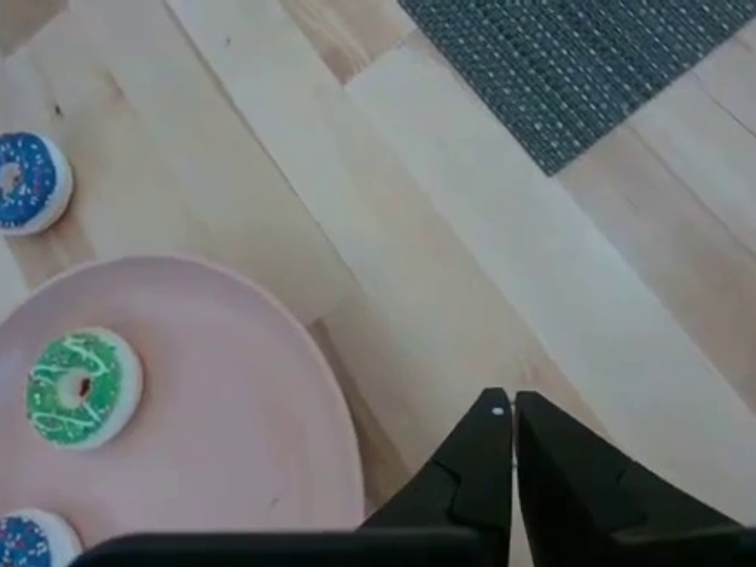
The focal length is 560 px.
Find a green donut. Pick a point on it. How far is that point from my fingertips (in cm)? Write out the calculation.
Where the fingertips would meet: pixel (509, 409), depth ≈ 10.9 cm
Green donut: pixel (83, 379), depth ≈ 23.1 cm
Ahead = object depth − fingertip depth = 23.1 − 10.9 = 12.2 cm
Right of the fingertips ≈ -16.5 cm
Down from the fingertips ≈ 0.9 cm
Distance = √(ahead² + right² + down²) = √(12.2² + (-16.5)² + 0.9²) = 20.5 cm
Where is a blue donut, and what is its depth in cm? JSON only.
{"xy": [7, 562], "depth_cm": 22.6}
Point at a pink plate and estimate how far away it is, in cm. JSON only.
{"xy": [230, 458], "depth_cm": 23.0}
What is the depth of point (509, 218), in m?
0.224
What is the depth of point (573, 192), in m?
0.220
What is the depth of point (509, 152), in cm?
22.8
